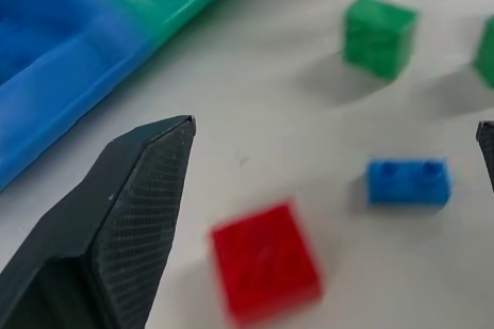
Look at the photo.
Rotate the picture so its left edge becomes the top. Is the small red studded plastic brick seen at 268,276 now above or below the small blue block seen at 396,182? above
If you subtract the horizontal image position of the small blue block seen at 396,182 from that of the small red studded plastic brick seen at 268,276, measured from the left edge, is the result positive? no
